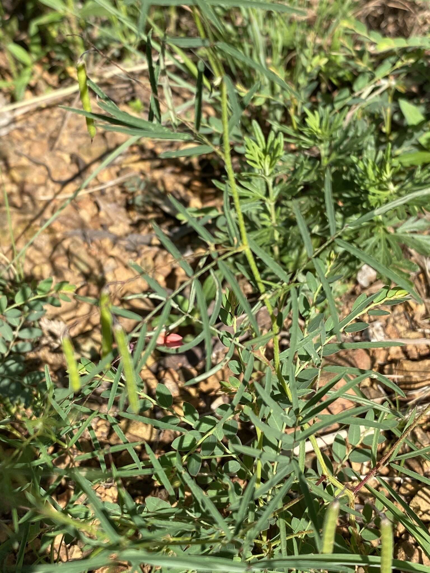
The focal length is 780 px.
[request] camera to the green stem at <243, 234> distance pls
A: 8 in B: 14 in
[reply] B
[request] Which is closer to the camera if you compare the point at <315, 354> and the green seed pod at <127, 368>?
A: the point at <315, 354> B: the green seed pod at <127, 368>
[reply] B
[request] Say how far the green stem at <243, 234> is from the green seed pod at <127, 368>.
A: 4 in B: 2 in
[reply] A
